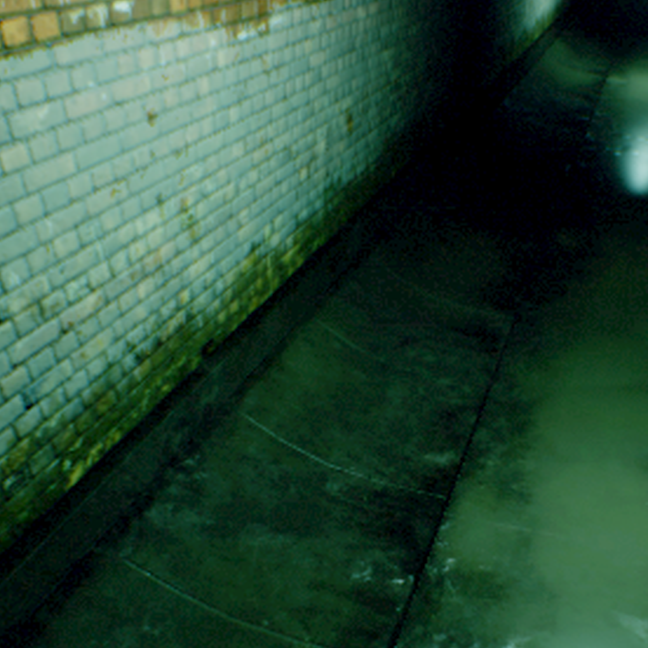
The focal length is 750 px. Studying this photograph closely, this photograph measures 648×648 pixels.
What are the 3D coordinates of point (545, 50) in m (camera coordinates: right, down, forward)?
(4.71, -5.53, 16.66)

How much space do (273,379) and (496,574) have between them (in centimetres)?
187

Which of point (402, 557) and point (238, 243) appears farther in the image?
point (238, 243)

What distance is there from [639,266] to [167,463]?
556cm

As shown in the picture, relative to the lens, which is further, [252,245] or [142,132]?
[252,245]

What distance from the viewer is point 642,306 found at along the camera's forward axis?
22.1ft

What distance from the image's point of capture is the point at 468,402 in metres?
5.11

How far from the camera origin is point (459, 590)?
369cm

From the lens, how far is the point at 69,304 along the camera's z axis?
340 centimetres

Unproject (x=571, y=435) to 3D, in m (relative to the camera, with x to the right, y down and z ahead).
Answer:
(1.69, 0.75, 4.92)

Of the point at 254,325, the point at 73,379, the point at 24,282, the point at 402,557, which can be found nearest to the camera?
the point at 24,282

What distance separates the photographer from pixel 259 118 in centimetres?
487

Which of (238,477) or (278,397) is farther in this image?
(278,397)

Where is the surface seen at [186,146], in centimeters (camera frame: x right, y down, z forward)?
(-63, -82, 414)

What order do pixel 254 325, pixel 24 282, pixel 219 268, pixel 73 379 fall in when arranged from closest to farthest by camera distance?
pixel 24 282, pixel 73 379, pixel 219 268, pixel 254 325

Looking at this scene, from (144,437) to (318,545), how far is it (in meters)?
1.00

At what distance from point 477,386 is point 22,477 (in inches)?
123

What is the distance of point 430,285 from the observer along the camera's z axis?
6.65 m

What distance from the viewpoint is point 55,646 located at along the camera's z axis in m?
2.99

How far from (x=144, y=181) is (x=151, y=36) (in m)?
0.60

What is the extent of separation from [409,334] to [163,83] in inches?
105

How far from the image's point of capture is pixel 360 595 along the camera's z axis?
352 centimetres

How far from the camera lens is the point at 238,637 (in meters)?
3.27
